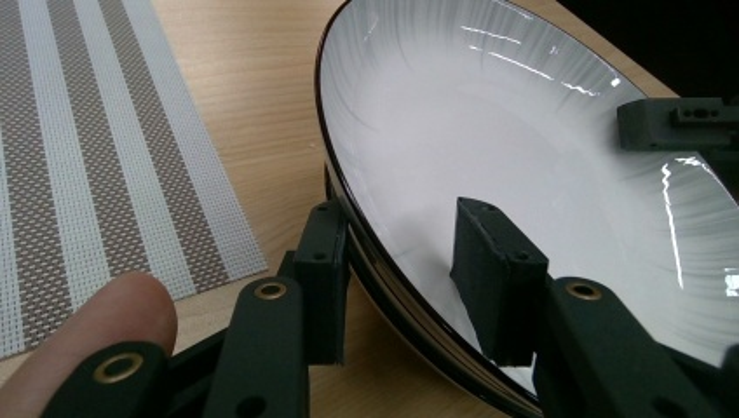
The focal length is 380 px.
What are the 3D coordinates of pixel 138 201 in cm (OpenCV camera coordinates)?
(-8.8, -0.3, 14.3)

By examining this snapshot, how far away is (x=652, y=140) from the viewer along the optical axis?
169mm

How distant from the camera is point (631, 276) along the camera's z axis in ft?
0.527

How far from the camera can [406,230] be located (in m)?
0.120

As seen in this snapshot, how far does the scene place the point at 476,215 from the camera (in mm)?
88

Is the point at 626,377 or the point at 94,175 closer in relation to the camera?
the point at 626,377

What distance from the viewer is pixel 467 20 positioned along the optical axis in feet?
0.596

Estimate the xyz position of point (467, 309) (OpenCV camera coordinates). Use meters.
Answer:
(0.023, 0.023, 0.088)

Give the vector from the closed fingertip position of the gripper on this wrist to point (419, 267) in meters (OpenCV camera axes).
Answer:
(0.005, 0.009, -0.003)

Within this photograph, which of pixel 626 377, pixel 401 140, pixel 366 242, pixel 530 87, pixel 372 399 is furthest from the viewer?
pixel 530 87

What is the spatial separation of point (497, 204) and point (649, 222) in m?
0.078

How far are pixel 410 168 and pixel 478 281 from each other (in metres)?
0.071

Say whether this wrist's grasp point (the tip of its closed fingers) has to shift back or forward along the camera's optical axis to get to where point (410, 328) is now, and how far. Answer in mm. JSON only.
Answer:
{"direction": "back", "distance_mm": 23}

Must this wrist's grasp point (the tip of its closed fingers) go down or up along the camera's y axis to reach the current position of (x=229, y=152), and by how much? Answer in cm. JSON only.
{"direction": "up", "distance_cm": 3.3}

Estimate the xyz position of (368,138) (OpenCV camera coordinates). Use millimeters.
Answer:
(0, -26, 139)

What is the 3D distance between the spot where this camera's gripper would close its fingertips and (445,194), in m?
0.040

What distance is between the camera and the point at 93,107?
16.2 cm

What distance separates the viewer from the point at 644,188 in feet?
0.594

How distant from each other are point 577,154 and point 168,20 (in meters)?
0.236

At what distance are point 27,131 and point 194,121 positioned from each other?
60mm

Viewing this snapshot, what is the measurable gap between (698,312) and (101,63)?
0.279m

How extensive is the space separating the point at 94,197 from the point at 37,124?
4.4 centimetres

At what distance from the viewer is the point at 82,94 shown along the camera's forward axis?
0.164 meters

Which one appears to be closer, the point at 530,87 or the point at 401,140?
the point at 401,140

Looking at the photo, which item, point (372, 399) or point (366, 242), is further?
point (372, 399)

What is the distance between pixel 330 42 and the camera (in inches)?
4.71

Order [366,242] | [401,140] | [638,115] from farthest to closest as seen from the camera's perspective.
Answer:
[638,115] → [401,140] → [366,242]
